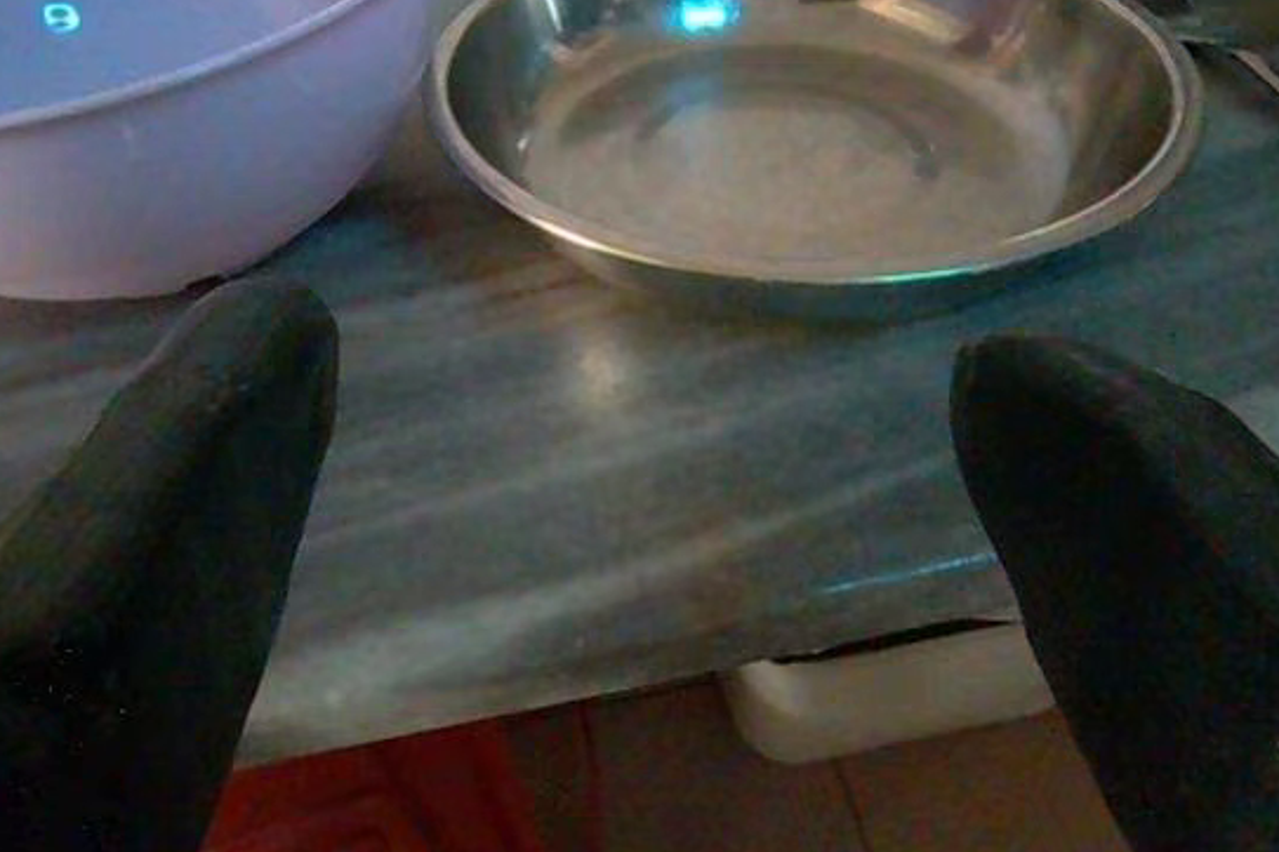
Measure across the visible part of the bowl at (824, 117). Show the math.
Physical span ~ 14.5 cm
Endpoints: (431, 97), (1196, 137)
Span in pixels = sqrt((1196 - 431)**2 + (137 - 97)**2) = 766 px
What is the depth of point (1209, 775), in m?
0.063
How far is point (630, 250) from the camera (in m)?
0.156
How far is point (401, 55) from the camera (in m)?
0.178
